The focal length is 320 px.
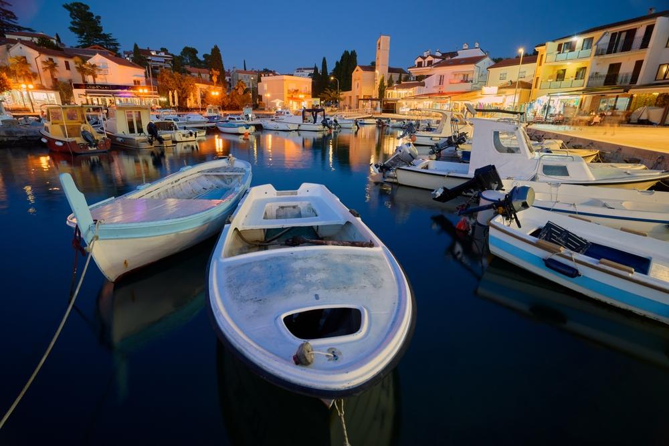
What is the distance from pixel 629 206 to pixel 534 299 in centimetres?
473

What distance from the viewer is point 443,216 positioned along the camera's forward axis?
11.2m

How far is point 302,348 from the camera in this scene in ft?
9.11

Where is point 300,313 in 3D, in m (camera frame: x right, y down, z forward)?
(-0.46, 1.23, 4.31)

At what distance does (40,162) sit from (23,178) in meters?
4.88

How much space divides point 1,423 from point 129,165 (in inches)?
768

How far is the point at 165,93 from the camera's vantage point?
174 feet

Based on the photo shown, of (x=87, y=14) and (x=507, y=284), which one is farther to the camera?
(x=87, y=14)

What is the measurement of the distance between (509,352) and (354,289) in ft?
9.97

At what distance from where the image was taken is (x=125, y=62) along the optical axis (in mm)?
48406

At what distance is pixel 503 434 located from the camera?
146 inches

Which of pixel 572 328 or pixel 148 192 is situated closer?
pixel 572 328

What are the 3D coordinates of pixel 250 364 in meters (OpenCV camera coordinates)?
(-0.77, 1.30, 2.92)

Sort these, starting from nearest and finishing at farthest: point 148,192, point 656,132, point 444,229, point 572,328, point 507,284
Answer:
1. point 572,328
2. point 507,284
3. point 148,192
4. point 444,229
5. point 656,132

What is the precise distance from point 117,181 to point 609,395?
18833 mm

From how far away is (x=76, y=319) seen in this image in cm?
564

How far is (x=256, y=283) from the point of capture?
397 cm

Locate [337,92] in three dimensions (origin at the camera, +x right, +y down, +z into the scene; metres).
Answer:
(0.70, -30.51, 74.56)

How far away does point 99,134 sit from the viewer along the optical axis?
23.0 m

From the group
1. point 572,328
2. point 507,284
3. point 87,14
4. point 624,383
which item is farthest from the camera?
point 87,14

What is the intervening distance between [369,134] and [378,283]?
39209 millimetres

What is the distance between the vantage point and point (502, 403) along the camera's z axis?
13.4 ft

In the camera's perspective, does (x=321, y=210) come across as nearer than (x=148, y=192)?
Yes
